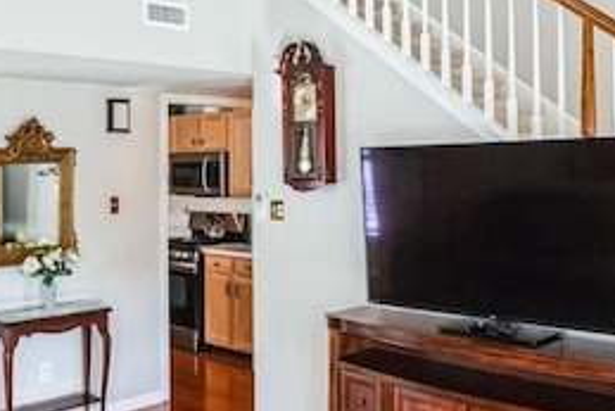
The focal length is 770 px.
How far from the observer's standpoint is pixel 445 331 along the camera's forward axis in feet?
11.7

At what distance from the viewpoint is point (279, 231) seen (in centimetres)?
462

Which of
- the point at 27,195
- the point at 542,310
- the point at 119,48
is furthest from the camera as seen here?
the point at 27,195

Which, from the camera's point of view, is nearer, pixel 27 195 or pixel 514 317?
pixel 514 317

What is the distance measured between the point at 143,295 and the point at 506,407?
3.03m

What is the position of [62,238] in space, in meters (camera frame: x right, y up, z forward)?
(-1.64, -0.22, 4.99)

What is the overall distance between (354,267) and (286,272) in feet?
1.63

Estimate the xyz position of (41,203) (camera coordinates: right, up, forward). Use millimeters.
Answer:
(-1752, 15, 4903)

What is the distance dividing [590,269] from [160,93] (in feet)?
11.0

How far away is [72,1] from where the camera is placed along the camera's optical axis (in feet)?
12.0

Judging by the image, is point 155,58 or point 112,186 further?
point 112,186

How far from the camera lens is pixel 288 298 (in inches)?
181

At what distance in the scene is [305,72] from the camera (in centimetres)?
426

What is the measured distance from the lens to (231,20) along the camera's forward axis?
449 cm

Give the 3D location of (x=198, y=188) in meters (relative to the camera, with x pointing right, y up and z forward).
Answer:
(-1.05, 0.16, 7.24)

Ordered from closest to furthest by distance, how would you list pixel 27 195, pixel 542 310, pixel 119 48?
pixel 542 310, pixel 119 48, pixel 27 195

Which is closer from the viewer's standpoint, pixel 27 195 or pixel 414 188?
pixel 414 188

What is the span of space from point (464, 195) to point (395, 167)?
372 mm

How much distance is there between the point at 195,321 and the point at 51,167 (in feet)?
8.72

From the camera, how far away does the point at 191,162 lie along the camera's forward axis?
7.33 metres

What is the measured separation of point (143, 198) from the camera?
5.50 m

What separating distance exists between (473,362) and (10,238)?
2935 mm

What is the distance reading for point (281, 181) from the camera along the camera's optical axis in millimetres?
4599
